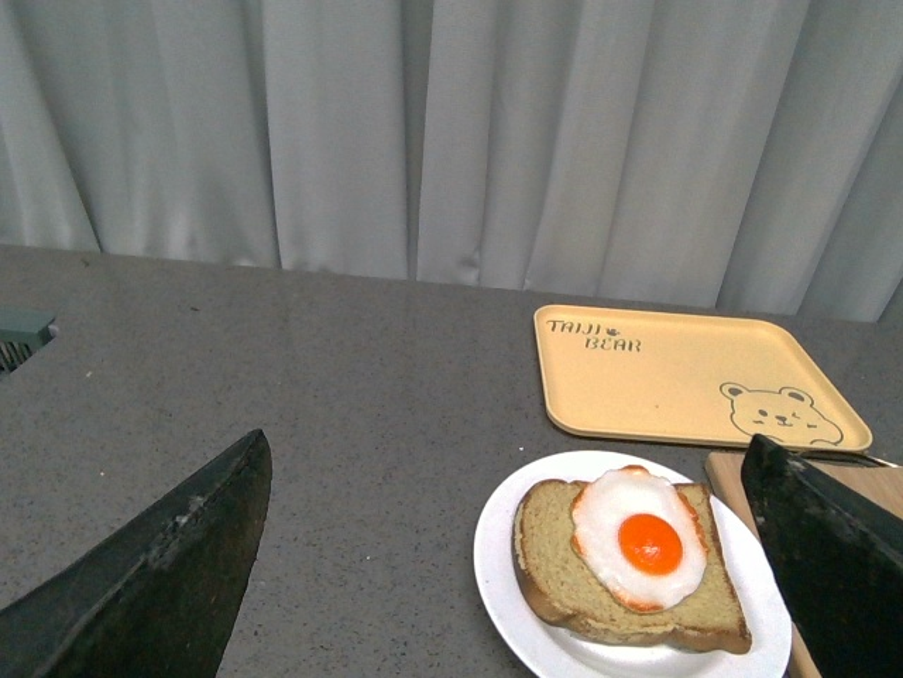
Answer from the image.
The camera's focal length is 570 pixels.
What is the projected distance from the fingertips to the plate near (553, 653) along the approach direction, in m? Digits only.
0.112
Where is the plate near (553, 653) left-right relative to the gripper fingers, and how far, in m?
right 0.049
